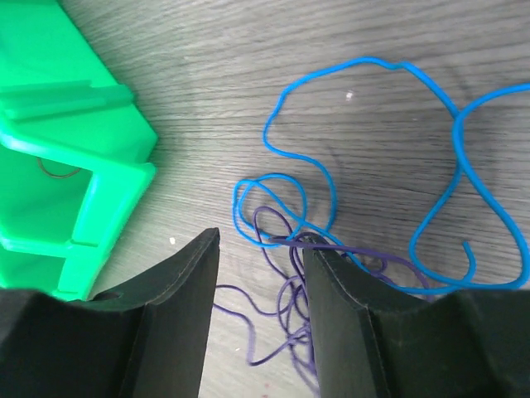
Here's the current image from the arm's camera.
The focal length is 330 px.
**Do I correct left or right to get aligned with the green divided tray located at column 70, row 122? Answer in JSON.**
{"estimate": "left"}

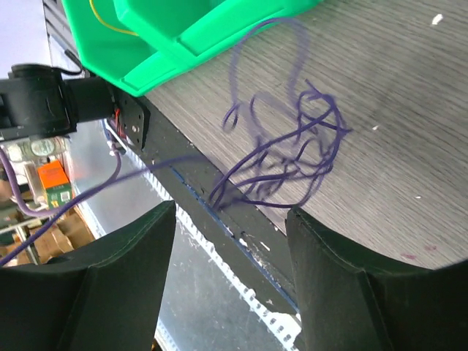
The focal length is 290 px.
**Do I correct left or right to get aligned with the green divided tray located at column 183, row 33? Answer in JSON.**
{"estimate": "left"}

